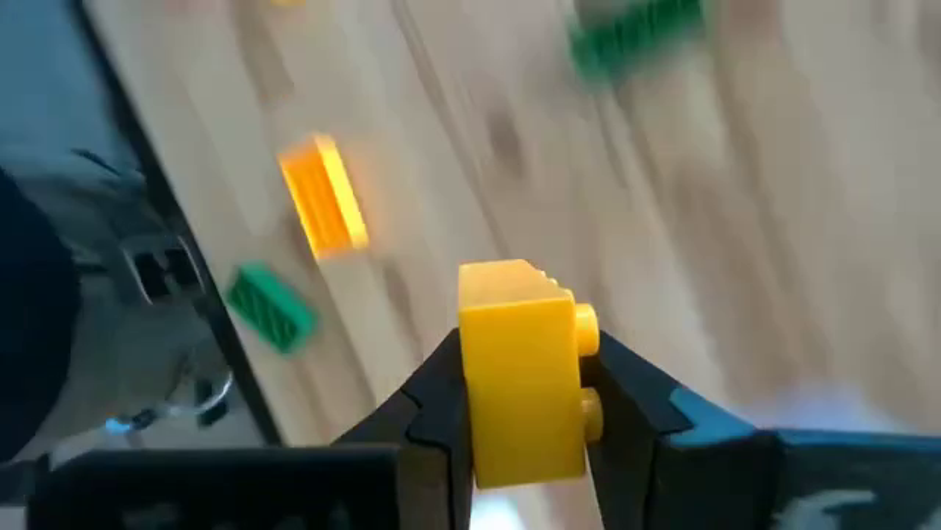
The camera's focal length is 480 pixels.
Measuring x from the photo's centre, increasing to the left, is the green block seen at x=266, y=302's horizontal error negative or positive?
Positive

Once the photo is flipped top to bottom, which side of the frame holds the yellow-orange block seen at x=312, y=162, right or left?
Left

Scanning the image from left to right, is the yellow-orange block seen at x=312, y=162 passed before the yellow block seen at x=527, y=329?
Yes

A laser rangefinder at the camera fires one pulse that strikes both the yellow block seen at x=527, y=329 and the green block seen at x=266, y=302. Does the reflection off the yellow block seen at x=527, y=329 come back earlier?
Yes

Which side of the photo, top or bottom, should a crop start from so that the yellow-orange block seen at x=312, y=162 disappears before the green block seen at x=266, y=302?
Top

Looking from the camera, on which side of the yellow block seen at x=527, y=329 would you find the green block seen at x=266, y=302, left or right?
Left

